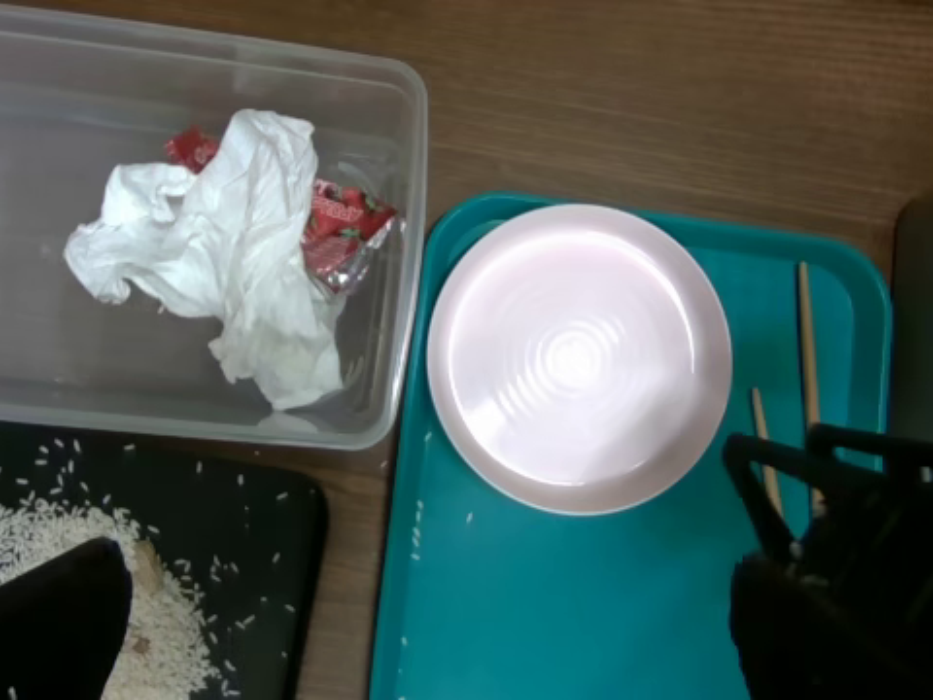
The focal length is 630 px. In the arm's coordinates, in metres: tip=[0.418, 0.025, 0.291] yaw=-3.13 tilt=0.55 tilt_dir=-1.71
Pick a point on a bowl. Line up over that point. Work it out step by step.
Bowl: pixel (580, 358)
Where the gripper would land: (386, 446)
Offset right in the picture ≈ 0.120 m
Offset up in the picture ≈ 0.057 m
Picture right, in the arm's axes = (cos(yaw), sin(yaw)) = (cos(-3.13), sin(-3.13)) = (-1.000, -0.012)
Picture up, in the arm's axes = (-sin(yaw), cos(yaw)) = (0.012, -1.000)
Move = offset right × picture right + offset up × picture up = 0.120 × (-1.000, -0.012) + 0.057 × (0.012, -1.000) = (-0.119, -0.058) m
New position = tip + move = (0.418, 0.025) + (-0.119, -0.058) = (0.299, -0.033) m
Length of the move = √((-0.119)² + (-0.058)²) = 0.132 m
Lined up to begin with (within 0.02 m)? 0.132 ≥ 0.02, so no
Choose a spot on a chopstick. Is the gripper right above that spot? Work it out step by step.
Chopstick: pixel (757, 405)
Where the gripper would land: (386, 446)
Offset right in the picture ≈ 0.236 m
Offset up in the picture ≈ 0.028 m
Picture right, in the arm's axes = (cos(yaw), sin(yaw)) = (cos(-3.13), sin(-3.13)) = (-1.000, -0.012)
Picture up, in the arm's axes = (-sin(yaw), cos(yaw)) = (0.012, -1.000)
Move = offset right × picture right + offset up × picture up = 0.236 × (-1.000, -0.012) + 0.028 × (0.012, -1.000) = (-0.236, -0.031) m
New position = tip + move = (0.418, 0.025) + (-0.236, -0.031) = (0.182, -0.006) m
Length of the move = √((-0.236)² + (-0.031)²) = 0.238 m
Lined up (within 0.02 m)? 0.238 ≥ 0.02, so no
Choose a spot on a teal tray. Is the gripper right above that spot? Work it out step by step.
Teal tray: pixel (545, 605)
Where the gripper would land: (386, 446)
Offset right in the picture ≈ 0.099 m
Offset up in the picture ≈ -0.096 m
Picture right, in the arm's axes = (cos(yaw), sin(yaw)) = (cos(-3.13), sin(-3.13)) = (-1.000, -0.012)
Picture up, in the arm's axes = (-sin(yaw), cos(yaw)) = (0.012, -1.000)
Move = offset right × picture right + offset up × picture up = 0.099 × (-1.000, -0.012) + (-0.096) × (0.012, -1.000) = (-0.100, 0.095) m
New position = tip + move = (0.418, 0.025) + (-0.100, 0.095) = (0.318, 0.120) m
Length of the move = √((-0.100)² + 0.095²) = 0.138 m
Lined up (within 0.02 m)? 0.138 ≥ 0.02, so no
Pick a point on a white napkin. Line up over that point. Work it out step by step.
White napkin: pixel (195, 234)
Where the gripper would land: (386, 446)
Offset right in the picture ≈ -0.108 m
Offset up in the picture ≈ 0.117 m
Picture right, in the arm's axes = (cos(yaw), sin(yaw)) = (cos(-3.13), sin(-3.13)) = (-1.000, -0.012)
Picture up, in the arm's axes = (-sin(yaw), cos(yaw)) = (0.012, -1.000)
Move = offset right × picture right + offset up × picture up = -0.108 × (-1.000, -0.012) + 0.117 × (0.012, -1.000) = (0.109, -0.116) m
New position = tip + move = (0.418, 0.025) + (0.109, -0.116) = (0.527, -0.091) m
Length of the move = √(0.109² + (-0.116)²) = 0.159 m
Lined up to begin with (within 0.02 m)? 0.159 ≥ 0.02, so no
